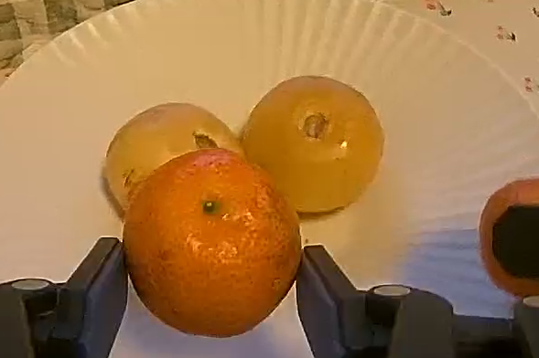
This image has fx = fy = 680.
If someone looks at a mirrored copy of this photo, which side, right or left, should they search for the white plate at (461, 132)?

left

To tow the white plate at (461, 132) further from the centre of the photo, which side of it should the rope be tied to, right or left?

right

